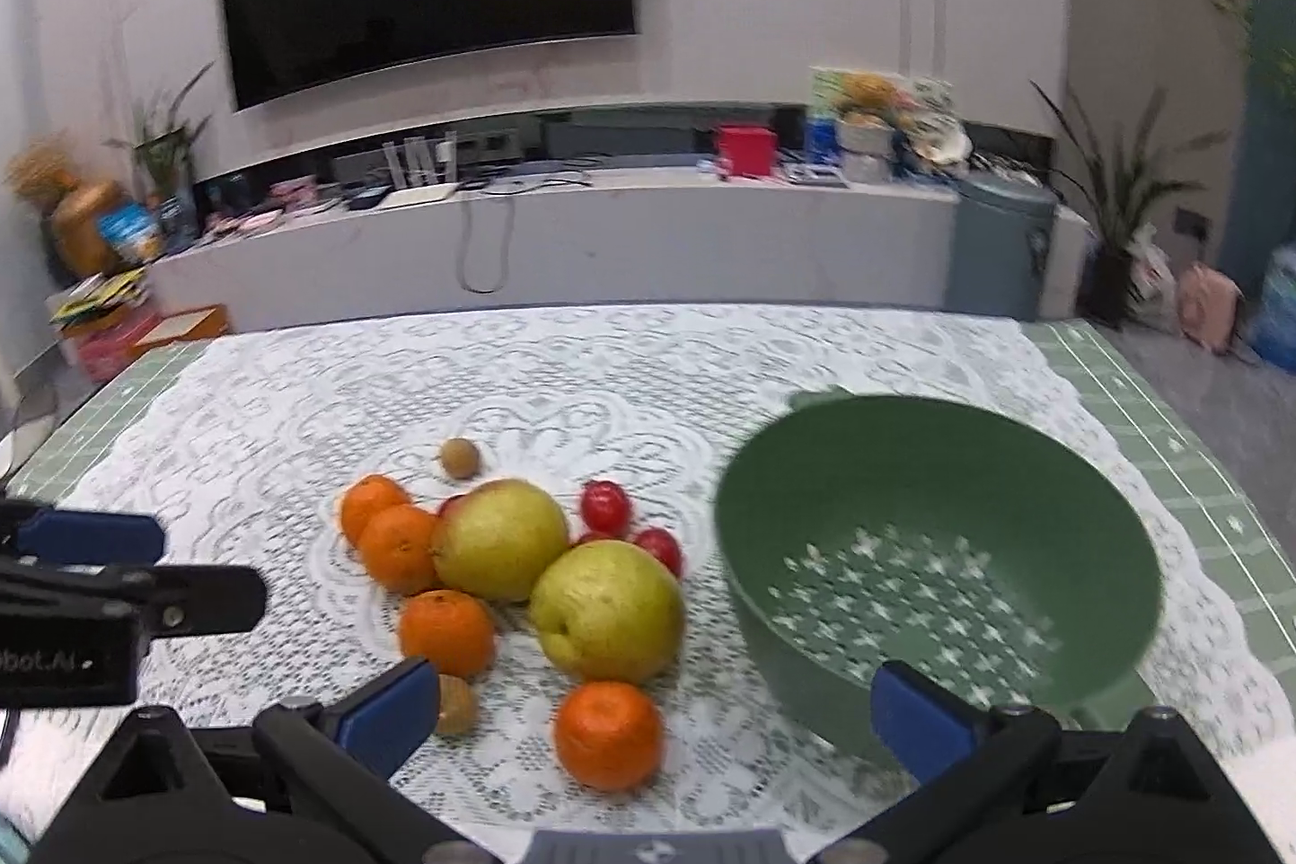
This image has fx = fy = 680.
[INFO] object width the orange: 4.3 cm
[INFO] farther from viewpoint the colander vs the pear: the colander
